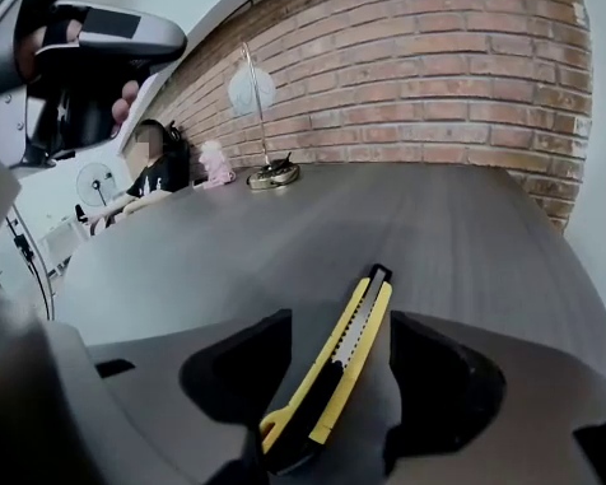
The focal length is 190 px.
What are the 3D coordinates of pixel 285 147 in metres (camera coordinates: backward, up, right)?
(-0.689, 0.362, -0.075)

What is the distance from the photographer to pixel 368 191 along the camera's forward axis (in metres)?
0.35

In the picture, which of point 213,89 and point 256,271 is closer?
point 256,271

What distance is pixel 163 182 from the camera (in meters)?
1.00

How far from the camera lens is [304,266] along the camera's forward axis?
215 millimetres

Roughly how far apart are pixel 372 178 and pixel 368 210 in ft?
0.53

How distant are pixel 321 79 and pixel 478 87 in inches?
17.47

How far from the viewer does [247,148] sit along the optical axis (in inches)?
32.21

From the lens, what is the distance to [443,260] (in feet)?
0.54

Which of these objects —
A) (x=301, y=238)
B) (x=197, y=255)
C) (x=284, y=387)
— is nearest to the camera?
(x=284, y=387)

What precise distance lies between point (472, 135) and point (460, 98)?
100mm

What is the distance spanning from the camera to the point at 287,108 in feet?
1.95

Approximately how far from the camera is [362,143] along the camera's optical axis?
51.3 cm

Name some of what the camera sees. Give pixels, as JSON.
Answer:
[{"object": "knife", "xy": [334, 368]}]

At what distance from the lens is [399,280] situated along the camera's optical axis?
0.539 ft

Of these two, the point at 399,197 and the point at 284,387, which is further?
the point at 399,197

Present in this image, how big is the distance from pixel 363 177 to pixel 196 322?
41.4 centimetres

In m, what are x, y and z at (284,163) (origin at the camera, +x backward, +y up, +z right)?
(-0.529, 0.225, -0.058)
